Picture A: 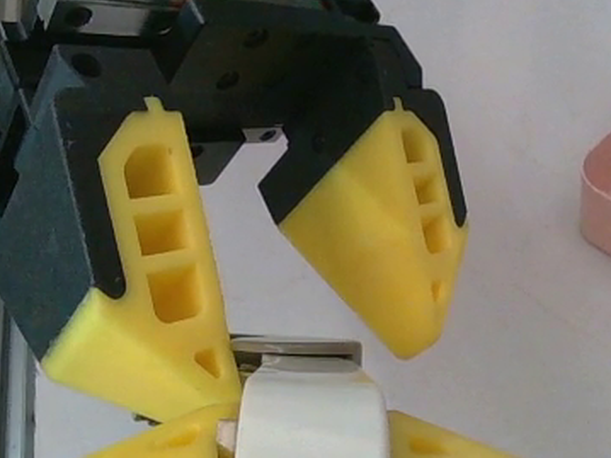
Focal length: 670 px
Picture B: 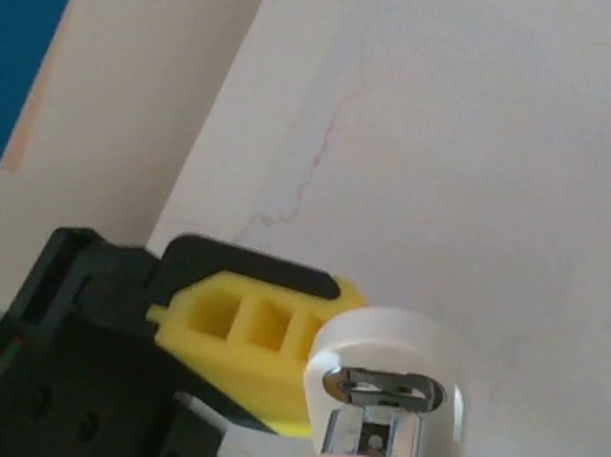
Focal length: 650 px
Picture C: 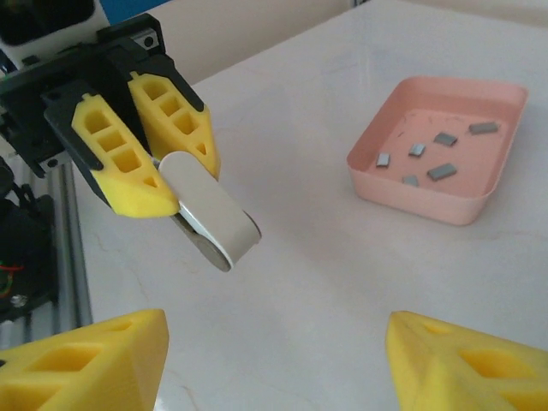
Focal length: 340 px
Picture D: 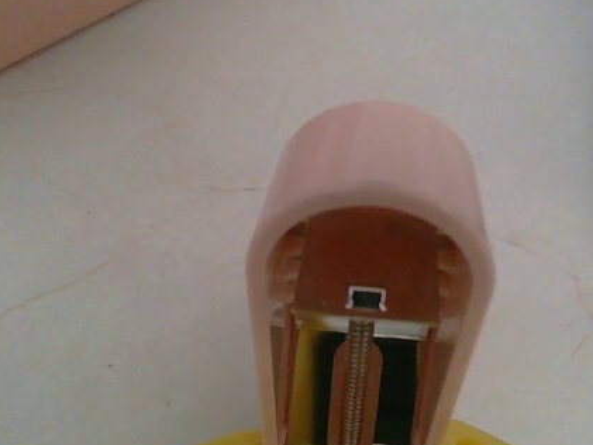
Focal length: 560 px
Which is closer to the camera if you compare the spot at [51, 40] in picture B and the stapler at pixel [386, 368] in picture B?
The stapler at pixel [386, 368] in picture B
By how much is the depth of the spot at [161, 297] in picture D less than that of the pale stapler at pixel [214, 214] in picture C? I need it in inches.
1.6 in
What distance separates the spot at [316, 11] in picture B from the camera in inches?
About 20.1 in
